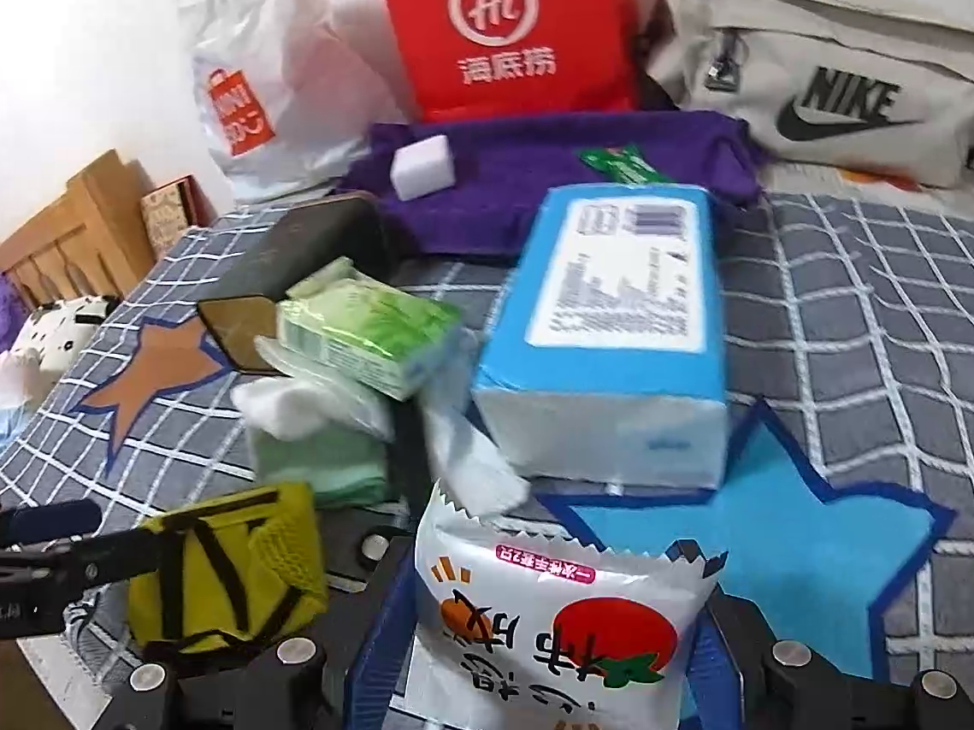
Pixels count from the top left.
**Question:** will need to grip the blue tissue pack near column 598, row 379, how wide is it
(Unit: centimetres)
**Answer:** 8.6 cm

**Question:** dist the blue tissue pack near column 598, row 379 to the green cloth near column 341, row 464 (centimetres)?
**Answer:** 11.9 cm

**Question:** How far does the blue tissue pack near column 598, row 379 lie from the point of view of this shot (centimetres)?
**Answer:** 17.5 cm

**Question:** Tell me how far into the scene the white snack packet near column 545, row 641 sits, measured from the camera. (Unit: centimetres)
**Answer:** 9.2 cm

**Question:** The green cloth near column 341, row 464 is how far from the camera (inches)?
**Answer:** 8.6 in

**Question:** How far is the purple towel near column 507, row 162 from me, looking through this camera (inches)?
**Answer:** 17.7 in

